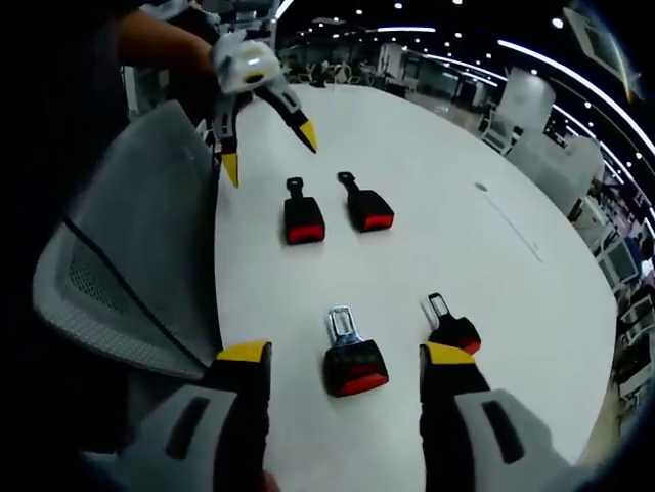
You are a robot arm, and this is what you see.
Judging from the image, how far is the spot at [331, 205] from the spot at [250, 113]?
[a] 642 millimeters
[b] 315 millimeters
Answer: [a] 642 millimeters
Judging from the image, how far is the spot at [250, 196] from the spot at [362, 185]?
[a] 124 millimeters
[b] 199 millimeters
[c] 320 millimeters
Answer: [b] 199 millimeters
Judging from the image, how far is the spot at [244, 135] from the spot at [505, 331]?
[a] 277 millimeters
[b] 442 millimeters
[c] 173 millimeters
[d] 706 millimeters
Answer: [d] 706 millimeters
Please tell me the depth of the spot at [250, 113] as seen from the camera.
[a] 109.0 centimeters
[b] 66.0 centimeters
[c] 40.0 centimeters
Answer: [b] 66.0 centimeters
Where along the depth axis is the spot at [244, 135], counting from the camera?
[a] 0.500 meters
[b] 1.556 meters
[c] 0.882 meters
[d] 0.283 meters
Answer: [a] 0.500 meters
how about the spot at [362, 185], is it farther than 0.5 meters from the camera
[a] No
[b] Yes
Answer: [a] No
